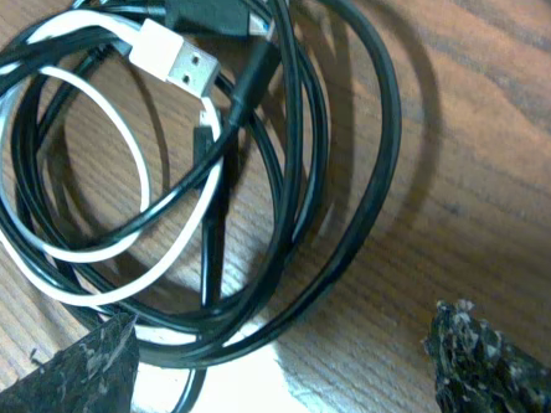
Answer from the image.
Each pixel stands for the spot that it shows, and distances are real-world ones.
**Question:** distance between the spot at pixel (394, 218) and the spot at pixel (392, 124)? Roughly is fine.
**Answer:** About 3 centimeters.

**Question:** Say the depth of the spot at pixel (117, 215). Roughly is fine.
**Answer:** About 15 centimeters.

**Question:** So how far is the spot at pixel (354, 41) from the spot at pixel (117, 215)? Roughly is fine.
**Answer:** About 10 centimeters.

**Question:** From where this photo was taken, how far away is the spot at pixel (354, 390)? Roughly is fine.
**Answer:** About 12 centimeters.

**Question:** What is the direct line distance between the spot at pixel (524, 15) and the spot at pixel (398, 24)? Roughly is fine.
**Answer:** About 3 centimeters.

